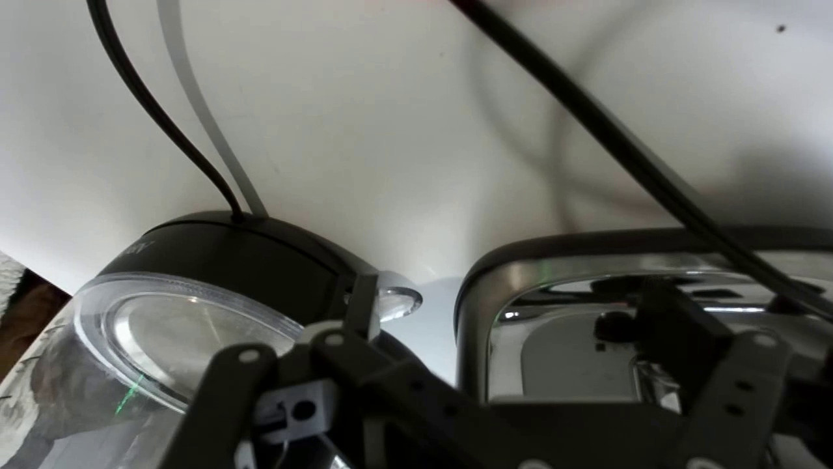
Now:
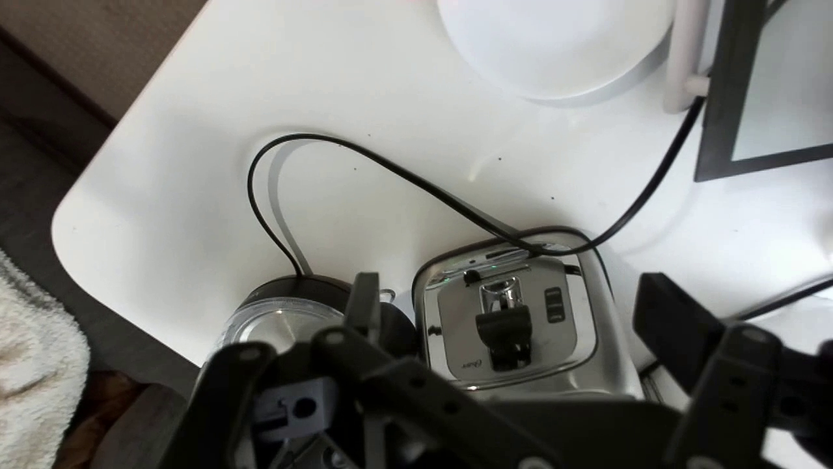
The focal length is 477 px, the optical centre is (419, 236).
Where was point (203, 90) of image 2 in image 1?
out of view
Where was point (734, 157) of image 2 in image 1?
out of view
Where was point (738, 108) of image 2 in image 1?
out of view
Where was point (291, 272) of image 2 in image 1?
[223, 206]
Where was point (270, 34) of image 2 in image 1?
out of view
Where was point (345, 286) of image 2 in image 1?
[330, 256]
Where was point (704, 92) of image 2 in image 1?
out of view
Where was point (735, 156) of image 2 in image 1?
out of view
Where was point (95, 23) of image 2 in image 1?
out of view
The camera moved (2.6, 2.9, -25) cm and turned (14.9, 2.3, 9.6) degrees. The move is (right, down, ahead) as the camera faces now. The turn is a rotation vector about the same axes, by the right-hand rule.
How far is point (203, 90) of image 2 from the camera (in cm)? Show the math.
Match in image 1: out of view, so can't triangulate
Estimated depth ≈ 39.8 cm
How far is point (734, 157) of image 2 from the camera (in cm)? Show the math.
Match in image 1: out of view, so can't triangulate
Estimated depth ≈ 35.2 cm
